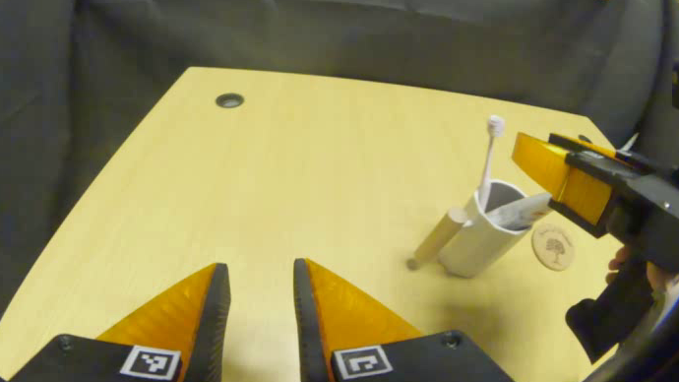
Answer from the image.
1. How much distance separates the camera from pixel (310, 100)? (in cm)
61.2 cm
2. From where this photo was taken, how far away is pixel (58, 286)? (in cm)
24.4 cm
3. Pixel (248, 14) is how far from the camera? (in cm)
61.4 cm
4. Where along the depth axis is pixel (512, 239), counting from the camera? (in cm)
29.2 cm
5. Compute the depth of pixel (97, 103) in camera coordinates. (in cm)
73.9 cm
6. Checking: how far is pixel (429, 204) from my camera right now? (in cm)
45.2 cm
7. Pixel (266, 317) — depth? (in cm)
29.5 cm
